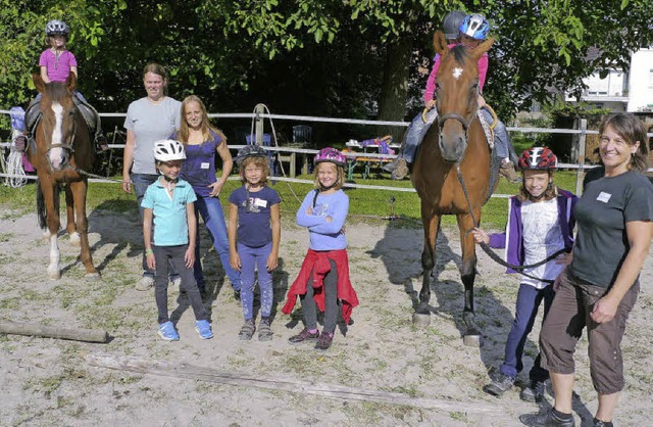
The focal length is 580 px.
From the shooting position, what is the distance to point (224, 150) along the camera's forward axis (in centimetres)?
547

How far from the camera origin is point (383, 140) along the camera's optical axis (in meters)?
13.9

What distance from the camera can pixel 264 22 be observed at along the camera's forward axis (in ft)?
35.4

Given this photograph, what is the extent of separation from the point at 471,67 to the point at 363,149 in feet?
38.2

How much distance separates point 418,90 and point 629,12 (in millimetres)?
8453

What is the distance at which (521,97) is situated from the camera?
597 inches

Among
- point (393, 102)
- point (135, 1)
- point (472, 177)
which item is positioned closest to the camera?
point (472, 177)

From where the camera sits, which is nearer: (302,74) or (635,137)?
(635,137)

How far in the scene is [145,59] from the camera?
12.4 metres

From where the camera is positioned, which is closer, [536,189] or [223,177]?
[536,189]

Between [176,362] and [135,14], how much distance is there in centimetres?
946

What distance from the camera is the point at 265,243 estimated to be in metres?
4.71

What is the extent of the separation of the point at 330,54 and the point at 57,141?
10.6 metres

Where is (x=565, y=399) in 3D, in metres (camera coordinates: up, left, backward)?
(-1.08, -1.39, -3.35)

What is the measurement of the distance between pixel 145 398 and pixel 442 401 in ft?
6.37

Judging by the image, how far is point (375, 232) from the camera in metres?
8.80

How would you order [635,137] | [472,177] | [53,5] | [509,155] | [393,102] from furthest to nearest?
1. [393,102]
2. [53,5]
3. [509,155]
4. [472,177]
5. [635,137]

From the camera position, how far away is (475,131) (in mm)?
4805

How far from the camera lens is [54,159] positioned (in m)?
5.72

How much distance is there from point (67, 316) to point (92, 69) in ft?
29.1

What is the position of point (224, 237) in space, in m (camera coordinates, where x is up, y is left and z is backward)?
(-0.23, 0.97, -5.50)

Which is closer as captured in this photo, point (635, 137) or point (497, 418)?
point (635, 137)

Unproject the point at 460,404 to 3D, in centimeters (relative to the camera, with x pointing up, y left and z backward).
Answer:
(-123, -86, -372)
